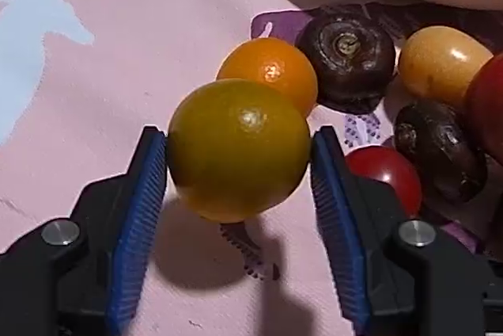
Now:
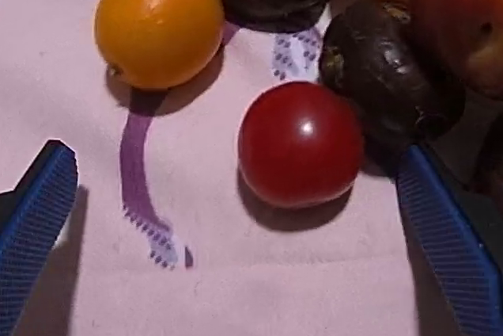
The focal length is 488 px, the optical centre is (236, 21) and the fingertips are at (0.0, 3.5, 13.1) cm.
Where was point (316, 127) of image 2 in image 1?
[394, 179]
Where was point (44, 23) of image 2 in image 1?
[144, 69]
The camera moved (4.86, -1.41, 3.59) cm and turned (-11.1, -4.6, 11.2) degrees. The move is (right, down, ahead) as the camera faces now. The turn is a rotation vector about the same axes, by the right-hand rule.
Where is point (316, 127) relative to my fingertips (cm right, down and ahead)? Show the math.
In image 1: (394, 179)
Lens distortion: too large to triangulate
Estimated depth ≈ 10.4 cm
Right of the camera = (x - centre x) · depth / focal length = (316 - 236) · 10.4 / 488 = 1.7 cm
Down from the camera = (y - centre y) · depth / focal length = (127 - 21) · 10.4 / 488 = 2.3 cm
Offset = (right, down, depth) - fingertips = (1.7, 2.3, 10.4) - (0.0, 3.5, 13.1) = (1.7, -1.2, -2.7) cm
Between the fingers? no
